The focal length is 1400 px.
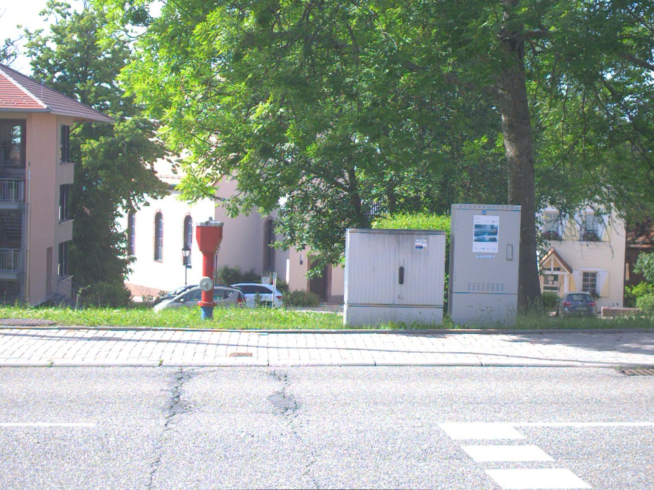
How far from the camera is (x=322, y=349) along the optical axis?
14216 mm

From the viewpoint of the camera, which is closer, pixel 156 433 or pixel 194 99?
pixel 156 433

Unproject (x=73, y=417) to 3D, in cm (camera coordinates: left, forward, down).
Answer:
(185, 1023, 125)

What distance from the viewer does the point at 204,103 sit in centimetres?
1668

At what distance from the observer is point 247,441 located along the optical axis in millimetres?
9204

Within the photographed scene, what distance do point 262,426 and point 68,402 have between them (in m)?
1.90

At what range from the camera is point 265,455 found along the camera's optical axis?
28.8 feet

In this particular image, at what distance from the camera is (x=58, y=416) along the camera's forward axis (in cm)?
1021

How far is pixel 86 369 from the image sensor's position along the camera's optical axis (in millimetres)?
13032

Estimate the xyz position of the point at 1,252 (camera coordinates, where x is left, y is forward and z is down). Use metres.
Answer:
(15.97, 68.54, 0.40)

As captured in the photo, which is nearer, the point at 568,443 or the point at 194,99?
the point at 568,443

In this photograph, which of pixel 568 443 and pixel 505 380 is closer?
pixel 568 443

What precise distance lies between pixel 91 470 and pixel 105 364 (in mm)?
5134

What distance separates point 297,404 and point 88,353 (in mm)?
3537

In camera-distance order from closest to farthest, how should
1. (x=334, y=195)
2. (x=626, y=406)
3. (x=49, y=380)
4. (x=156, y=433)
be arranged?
(x=156, y=433) < (x=626, y=406) < (x=49, y=380) < (x=334, y=195)

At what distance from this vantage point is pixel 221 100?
63.4 ft

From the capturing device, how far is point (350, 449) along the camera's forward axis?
9.03 metres

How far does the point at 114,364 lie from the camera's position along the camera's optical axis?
519 inches

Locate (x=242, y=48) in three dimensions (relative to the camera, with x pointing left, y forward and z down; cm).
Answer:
(92, 1518, -212)

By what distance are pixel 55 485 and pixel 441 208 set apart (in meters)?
20.8

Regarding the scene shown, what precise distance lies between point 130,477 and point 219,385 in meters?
3.95

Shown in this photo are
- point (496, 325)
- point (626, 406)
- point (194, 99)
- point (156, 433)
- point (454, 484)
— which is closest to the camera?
point (454, 484)

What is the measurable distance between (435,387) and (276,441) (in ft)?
9.41
